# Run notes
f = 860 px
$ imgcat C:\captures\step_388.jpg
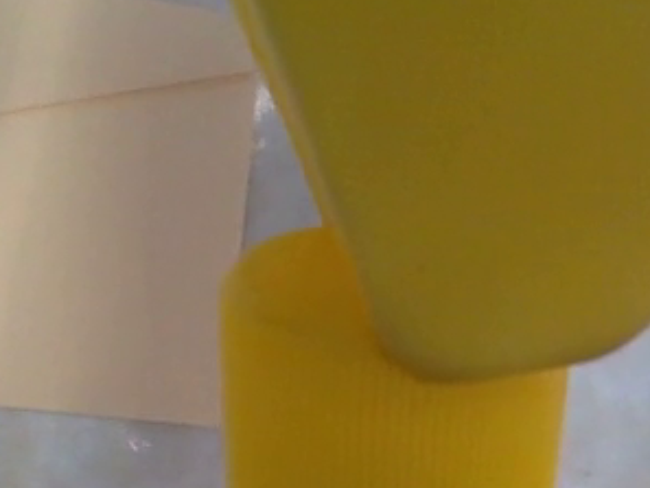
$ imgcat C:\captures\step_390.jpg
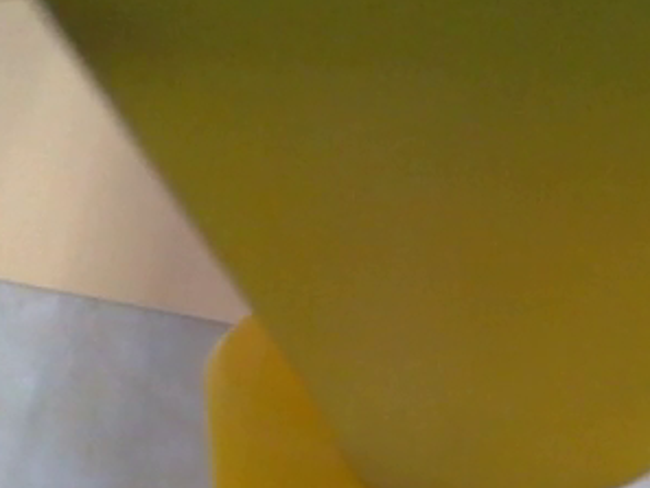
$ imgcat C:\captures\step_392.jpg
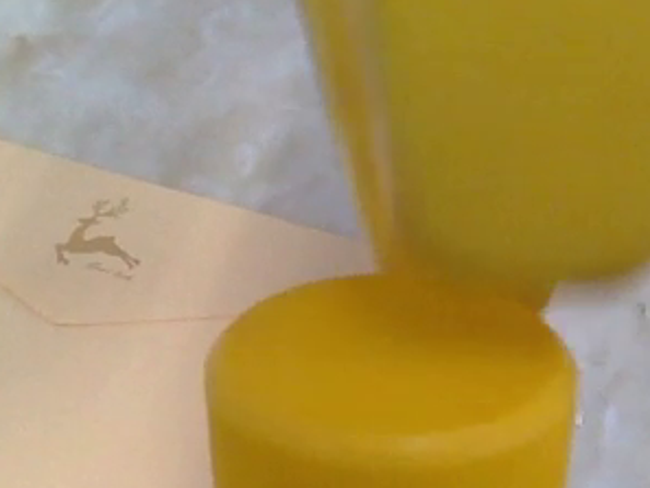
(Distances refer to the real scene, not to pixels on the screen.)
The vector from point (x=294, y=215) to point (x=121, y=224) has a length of 5.5 cm.
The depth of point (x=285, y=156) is 30.0 cm.
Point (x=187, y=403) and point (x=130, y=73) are 12.3 cm apart.
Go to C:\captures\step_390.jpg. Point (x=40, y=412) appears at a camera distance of 18.8 cm.
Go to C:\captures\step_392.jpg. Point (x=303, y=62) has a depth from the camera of 32.2 cm.
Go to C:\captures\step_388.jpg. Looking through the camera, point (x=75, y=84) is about 22.6 cm away.
